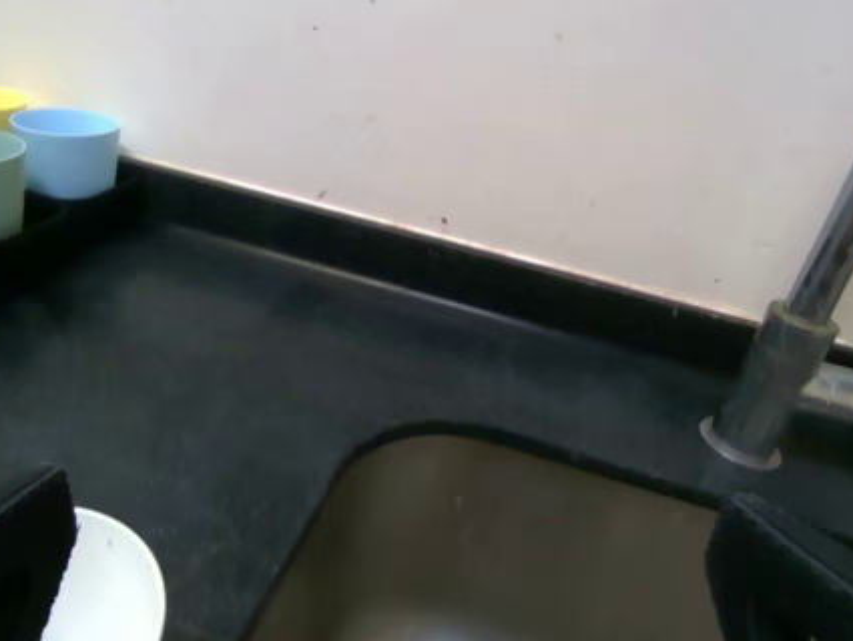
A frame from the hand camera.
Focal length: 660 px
> How far left/right must the TCP travel to sit in line with the faucet located at 791,382? (in m) Use a full sentence.
Measured sideways from the fingers, the position of the faucet located at 791,382 is 0.220m right.
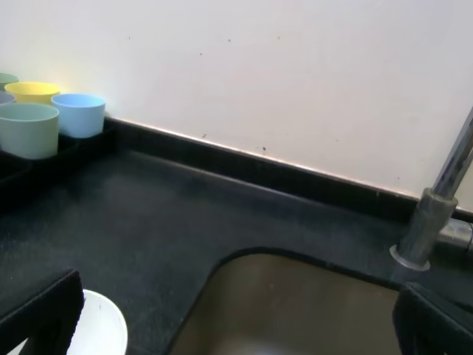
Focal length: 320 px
> How far left/right must the TCP travel to sit in line with the green cup located at 21,126? (in m) Use a full sentence.
Measured sideways from the fingers, the position of the green cup located at 21,126 is 0.270m left.
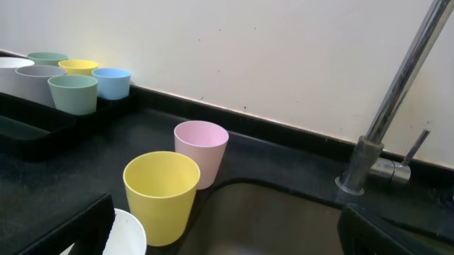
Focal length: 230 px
> How far left/right must the TCP travel to sit in line with the yellow cup located at 161,173? (in m) Use a full sentence.
Measured sideways from the fingers, the position of the yellow cup located at 161,173 is 0.082m left.
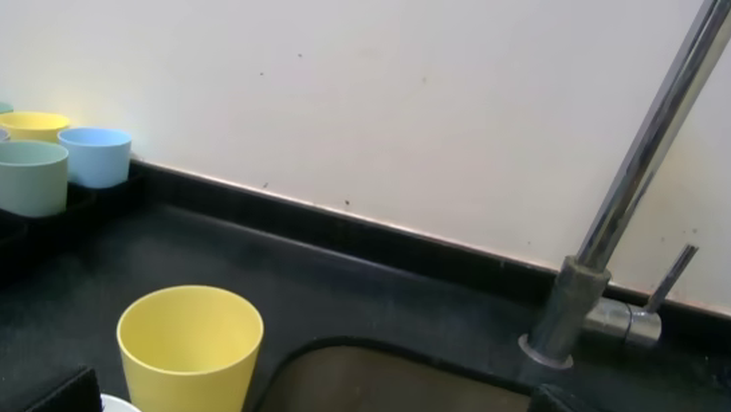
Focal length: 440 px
> How far left/right must the TCP travel to sit in line with the green cup located at 38,167? (in m) Use a full sentence.
Measured sideways from the fingers, the position of the green cup located at 38,167 is 0.254m left.
